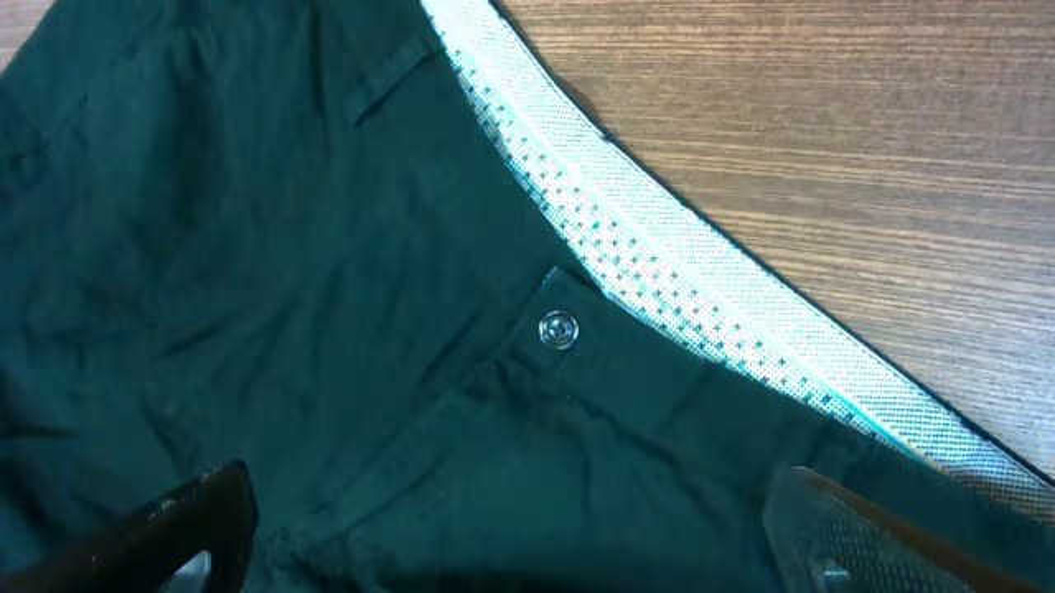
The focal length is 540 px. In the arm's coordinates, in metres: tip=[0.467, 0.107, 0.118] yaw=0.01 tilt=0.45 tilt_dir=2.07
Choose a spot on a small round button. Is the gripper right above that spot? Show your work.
Small round button: pixel (557, 326)
Spot straight below the gripper: (592, 370)
Error right in the picture ~ -0.014 m
Error up in the picture ~ 0.017 m
Picture right, in the arm's axes = (cos(yaw), sin(yaw)) = (cos(0.01), sin(0.01)) = (1.000, 0.010)
Picture up, in the arm's axes = (-sin(yaw), cos(yaw)) = (-0.010, 1.000)
Move = error right * picture right + error up * picture up = -0.014 * (1.000, 0.010) + 0.017 * (-0.010, 1.000) = (-0.014, 0.017) m
Goal = tip + move = (0.467, 0.107) + (-0.014, 0.017) = (0.453, 0.124) m
Length of the move = sqrt((-0.014)**2 + 0.017**2) = 0.022 m
Lined up (within 0.02 m)? 0.022 >= 0.02, so no
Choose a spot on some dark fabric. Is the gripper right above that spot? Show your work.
Dark fabric: pixel (284, 249)
Spot straight below the gripper: (592, 370)
Error right in the picture ~ -0.145 m
Error up in the picture ~ 0.049 m
Picture right, in the arm's axes = (cos(yaw), sin(yaw)) = (cos(0.01), sin(0.01)) = (1.000, 0.010)
Picture up, in the arm's axes = (-sin(yaw), cos(yaw)) = (-0.010, 1.000)
Move = error right * picture right + error up * picture up = -0.145 * (1.000, 0.010) + 0.049 * (-0.010, 1.000) = (-0.145, 0.048) m
Goal = tip + move = (0.467, 0.107) + (-0.145, 0.048) = (0.322, 0.155) m
Length of the move = sqrt((-0.145)**2 + 0.048**2) = 0.153 m
Lined up (within 0.02 m)? 0.153 >= 0.02, so no
